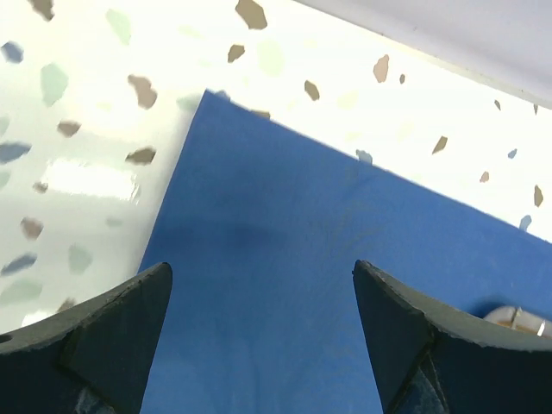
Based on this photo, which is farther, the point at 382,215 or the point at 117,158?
the point at 382,215

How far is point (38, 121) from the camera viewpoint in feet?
0.560

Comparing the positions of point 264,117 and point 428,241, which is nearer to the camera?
point 264,117

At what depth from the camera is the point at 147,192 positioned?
18.9cm

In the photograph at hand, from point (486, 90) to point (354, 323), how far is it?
0.676ft

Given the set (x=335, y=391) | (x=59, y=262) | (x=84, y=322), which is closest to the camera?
(x=84, y=322)

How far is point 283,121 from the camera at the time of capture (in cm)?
21.1

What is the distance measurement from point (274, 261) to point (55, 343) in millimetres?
147

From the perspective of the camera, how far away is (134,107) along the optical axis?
0.184 m

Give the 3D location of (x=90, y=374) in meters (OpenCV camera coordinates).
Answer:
(-0.048, 0.041, 0.083)

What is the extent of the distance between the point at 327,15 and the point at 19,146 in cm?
19.3

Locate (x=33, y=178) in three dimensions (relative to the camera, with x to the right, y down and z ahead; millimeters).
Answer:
(-128, -16, 171)

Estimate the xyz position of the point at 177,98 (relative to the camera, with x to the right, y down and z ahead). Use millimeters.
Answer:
(-60, -63, 191)

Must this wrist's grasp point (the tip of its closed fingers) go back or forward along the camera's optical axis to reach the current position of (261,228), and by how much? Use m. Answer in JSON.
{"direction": "forward", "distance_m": 0.059}

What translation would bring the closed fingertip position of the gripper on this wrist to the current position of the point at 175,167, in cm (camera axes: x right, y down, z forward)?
(-5.2, -4.8, 4.2)

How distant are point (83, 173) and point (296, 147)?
12.1cm

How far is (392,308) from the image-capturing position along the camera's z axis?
102 mm

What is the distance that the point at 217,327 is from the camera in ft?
0.663

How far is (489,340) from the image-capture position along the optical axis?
0.064 m

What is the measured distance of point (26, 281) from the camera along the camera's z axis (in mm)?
173

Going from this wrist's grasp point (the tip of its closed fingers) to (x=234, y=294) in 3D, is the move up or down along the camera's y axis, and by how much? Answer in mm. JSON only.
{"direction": "down", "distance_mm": 27}

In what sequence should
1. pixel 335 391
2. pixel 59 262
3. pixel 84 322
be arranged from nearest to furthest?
pixel 84 322, pixel 59 262, pixel 335 391

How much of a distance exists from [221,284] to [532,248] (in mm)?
258

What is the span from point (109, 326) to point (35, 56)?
0.155 m

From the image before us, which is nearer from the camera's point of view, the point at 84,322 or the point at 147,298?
the point at 84,322

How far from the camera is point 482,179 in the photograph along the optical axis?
0.264 m

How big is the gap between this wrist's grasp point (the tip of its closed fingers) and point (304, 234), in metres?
0.071
